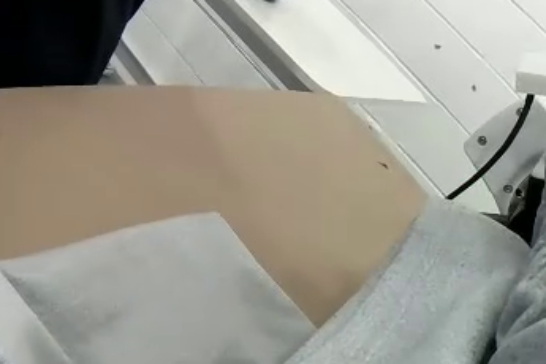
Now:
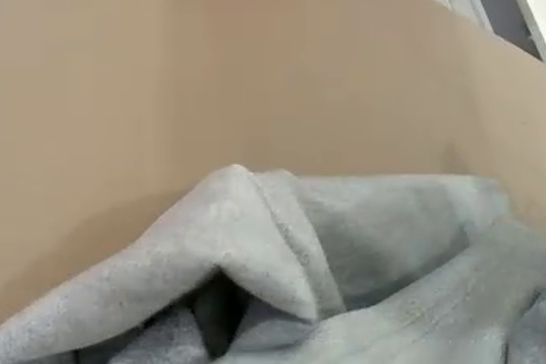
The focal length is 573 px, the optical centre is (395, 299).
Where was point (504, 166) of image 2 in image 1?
[245, 193]
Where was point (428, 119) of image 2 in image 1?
[142, 182]
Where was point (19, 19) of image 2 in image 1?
out of view
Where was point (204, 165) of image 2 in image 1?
out of view
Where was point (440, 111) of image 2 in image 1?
[157, 171]
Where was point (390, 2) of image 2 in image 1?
[93, 104]
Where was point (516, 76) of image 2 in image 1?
[257, 114]
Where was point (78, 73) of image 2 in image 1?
out of view
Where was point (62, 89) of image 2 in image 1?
out of view
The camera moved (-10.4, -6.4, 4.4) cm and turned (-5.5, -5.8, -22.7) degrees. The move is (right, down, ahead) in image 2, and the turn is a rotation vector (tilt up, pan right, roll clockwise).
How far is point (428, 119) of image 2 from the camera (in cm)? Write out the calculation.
Match in image 1: (142, 182)
Lens distortion: too large to triangulate
Depth ~ 31.7 cm
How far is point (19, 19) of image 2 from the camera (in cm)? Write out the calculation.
Match in image 1: out of view, so can't triangulate
Depth ~ 12.8 cm
